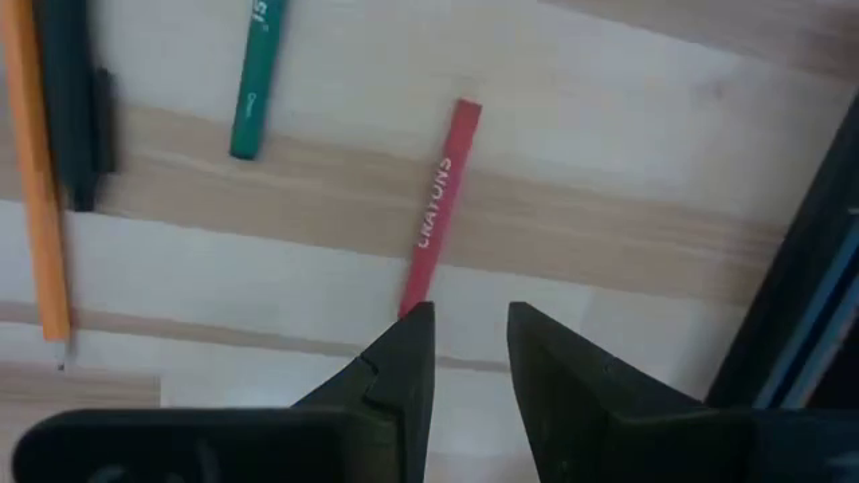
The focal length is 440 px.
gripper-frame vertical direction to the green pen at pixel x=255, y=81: up
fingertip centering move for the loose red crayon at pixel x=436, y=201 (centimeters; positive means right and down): -0.9, -1.7
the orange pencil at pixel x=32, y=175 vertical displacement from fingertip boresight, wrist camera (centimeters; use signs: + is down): -3.0
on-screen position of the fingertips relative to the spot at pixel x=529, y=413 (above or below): above
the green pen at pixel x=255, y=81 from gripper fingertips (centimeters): 9.1
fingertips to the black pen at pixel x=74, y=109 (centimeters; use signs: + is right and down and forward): -11.0, -4.9, 3.1
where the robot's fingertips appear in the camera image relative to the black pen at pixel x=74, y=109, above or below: below
